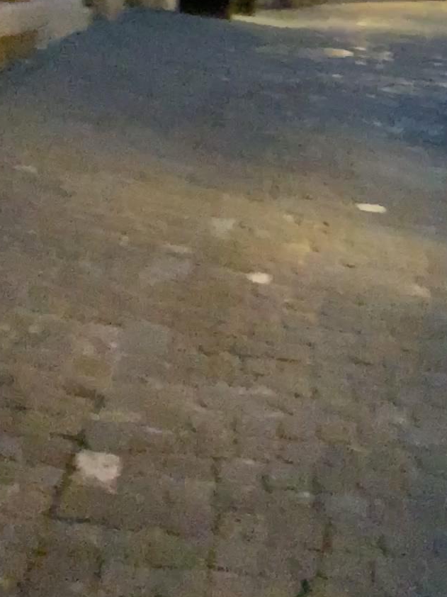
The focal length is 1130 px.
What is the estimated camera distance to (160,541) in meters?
2.27

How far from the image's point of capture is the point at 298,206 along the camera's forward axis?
425 cm

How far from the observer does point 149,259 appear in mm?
3672

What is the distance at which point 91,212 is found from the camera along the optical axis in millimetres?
4031

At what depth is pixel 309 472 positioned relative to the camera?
2.52m

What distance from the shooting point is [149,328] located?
3188 millimetres

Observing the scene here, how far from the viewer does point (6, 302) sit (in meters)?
3.25

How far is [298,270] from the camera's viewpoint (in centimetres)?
367

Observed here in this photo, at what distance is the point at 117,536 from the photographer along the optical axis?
2274mm
